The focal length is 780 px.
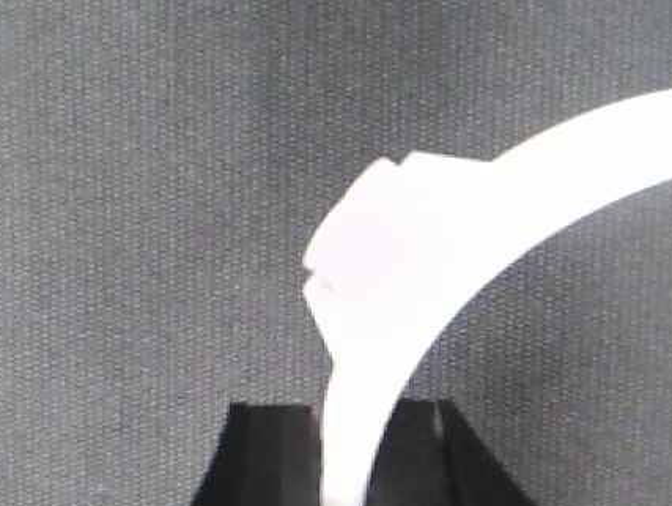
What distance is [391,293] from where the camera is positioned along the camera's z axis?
0.10m

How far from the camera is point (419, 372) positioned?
7.77 inches

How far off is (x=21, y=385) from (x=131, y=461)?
35mm

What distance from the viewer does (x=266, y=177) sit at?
197 millimetres

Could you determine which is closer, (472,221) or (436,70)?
(472,221)

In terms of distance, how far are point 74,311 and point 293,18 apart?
94 mm

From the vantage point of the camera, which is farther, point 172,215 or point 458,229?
point 172,215

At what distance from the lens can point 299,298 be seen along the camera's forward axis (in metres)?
0.20

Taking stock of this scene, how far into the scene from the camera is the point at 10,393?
20.7cm

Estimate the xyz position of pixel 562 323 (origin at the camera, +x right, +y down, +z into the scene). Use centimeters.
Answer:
(5.6, 1.8, 19.3)

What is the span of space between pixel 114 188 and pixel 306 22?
6.4cm

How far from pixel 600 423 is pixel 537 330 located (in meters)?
0.03

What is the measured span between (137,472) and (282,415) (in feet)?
0.36

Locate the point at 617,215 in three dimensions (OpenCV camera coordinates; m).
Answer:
(0.068, -0.009, 0.189)

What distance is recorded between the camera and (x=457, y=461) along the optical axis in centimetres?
9.7

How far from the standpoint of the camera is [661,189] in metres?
0.19

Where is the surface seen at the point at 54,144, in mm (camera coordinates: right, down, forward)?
(-72, -28, 202)

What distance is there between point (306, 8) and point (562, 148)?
11.0 cm

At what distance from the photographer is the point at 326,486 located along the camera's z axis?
97 mm

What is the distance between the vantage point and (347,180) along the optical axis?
19.4 cm
